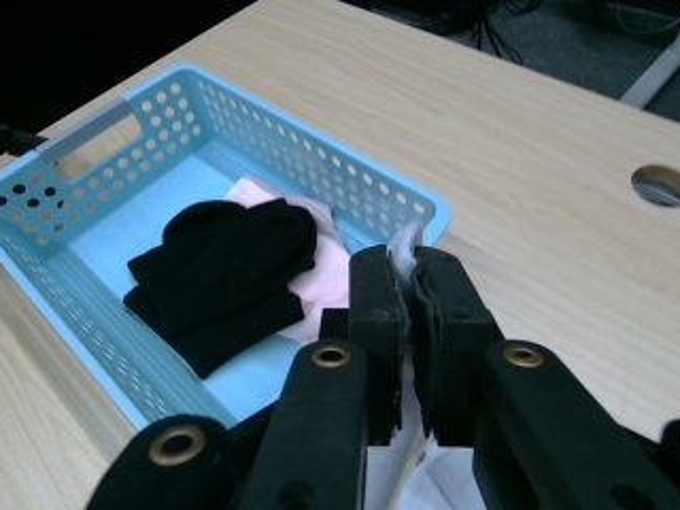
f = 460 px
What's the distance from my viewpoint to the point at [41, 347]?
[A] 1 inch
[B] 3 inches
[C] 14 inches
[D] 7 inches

[C] 14 inches

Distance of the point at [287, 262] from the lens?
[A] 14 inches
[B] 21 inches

[A] 14 inches

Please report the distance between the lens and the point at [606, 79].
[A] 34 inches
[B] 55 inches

[B] 55 inches

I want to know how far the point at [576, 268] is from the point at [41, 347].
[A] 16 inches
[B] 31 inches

[A] 16 inches

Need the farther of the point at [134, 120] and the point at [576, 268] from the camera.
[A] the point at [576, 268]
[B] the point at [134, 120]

[B] the point at [134, 120]

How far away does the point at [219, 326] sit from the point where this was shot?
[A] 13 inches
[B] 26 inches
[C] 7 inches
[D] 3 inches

[A] 13 inches

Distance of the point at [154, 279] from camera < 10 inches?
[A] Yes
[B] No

[B] No

